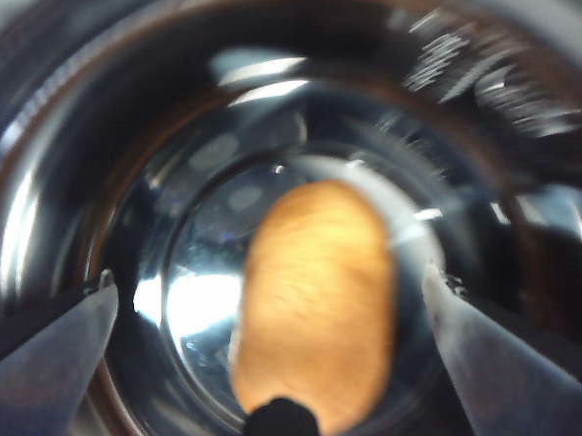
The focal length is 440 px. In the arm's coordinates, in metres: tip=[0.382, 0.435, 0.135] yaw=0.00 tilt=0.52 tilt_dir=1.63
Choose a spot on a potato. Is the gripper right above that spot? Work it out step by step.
Potato: pixel (316, 299)
Going straight down, the gripper lands at: (274, 282)
Offset right in the picture ≈ 0.013 m
Offset up in the picture ≈ -0.005 m
Picture right, in the arm's axes = (cos(yaw), sin(yaw)) = (cos(0.00), sin(0.00)) = (1.000, 0.000)
Picture up, in the arm's axes = (-sin(yaw), cos(yaw)) = (0.000, 1.000)
Move = offset right × picture right + offset up × picture up = 0.013 × (1.000, 0.000) + (-0.005) × (0.000, 1.000) = (0.013, -0.005) m
Target = tip + move = (0.382, 0.435) + (0.013, -0.005) = (0.395, 0.430) m
Length of the move = √(0.013² + (-0.005)²) = 0.014 m
Lined up (within 0.02 m)? 0.014 < 0.02, so yes
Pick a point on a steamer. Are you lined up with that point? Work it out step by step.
Steamer: pixel (70, 160)
Going straight down, the gripper lands at: (274, 282)
Offset right in the picture ≈ -0.074 m
Offset up in the picture ≈ 0.042 m
Picture right, in the arm's axes = (cos(yaw), sin(yaw)) = (cos(0.00), sin(0.00)) = (1.000, 0.000)
Picture up, in the arm's axes = (-sin(yaw), cos(yaw)) = (0.000, 1.000)
Move = offset right × picture right + offset up × picture up = -0.074 × (1.000, 0.000) + 0.042 × (0.000, 1.000) = (-0.074, 0.042) m
Target = tip + move = (0.382, 0.435) + (-0.074, 0.042) = (0.308, 0.477) m
Length of the move = √((-0.074)² + 0.042²) = 0.085 m
Lined up (within 0.02 m)? 0.085 ≥ 0.02, so no
